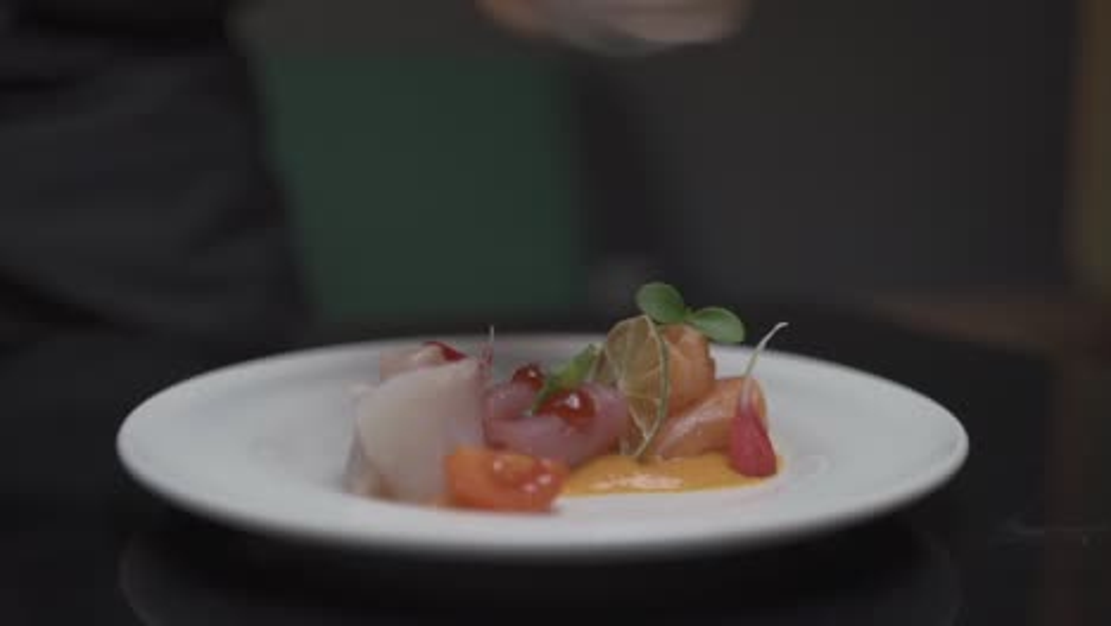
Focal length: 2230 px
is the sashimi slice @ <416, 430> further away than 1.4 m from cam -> No
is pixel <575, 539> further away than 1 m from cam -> No
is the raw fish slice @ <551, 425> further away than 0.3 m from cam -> Yes
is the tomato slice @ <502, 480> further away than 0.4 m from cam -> Yes
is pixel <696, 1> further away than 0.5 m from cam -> Yes
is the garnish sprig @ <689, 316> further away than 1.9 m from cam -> No
